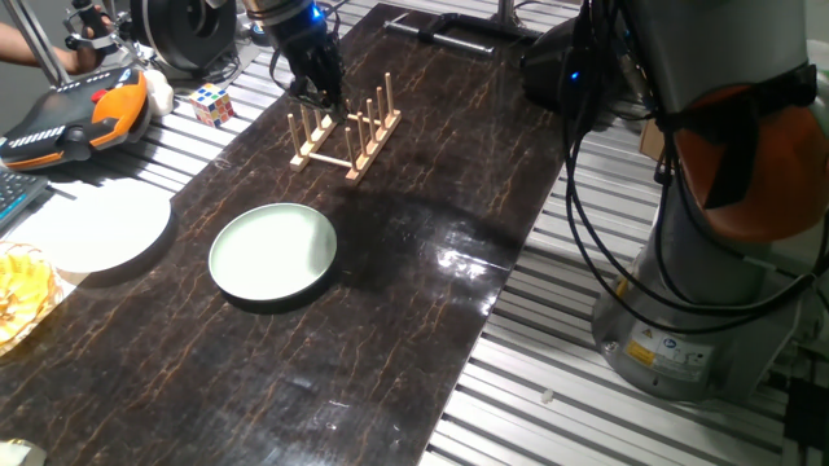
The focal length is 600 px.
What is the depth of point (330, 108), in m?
0.804
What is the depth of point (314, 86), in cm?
77.9
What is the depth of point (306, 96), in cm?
73.7
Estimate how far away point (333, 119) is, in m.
0.821
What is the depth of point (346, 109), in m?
0.831
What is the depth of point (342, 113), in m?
0.818
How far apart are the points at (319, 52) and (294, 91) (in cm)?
6.6
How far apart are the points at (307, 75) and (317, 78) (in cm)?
2.1
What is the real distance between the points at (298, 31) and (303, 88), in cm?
6.7
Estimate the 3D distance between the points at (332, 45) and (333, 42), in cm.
0.6
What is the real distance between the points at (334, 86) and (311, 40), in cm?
9.7
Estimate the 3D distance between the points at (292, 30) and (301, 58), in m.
0.040
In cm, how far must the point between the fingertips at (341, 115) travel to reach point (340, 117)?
1.8
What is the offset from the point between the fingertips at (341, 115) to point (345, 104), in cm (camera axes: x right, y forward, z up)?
0.7, -1.2, 1.4
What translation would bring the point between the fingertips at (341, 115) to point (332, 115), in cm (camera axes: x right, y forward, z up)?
-1.0, -1.8, -0.4
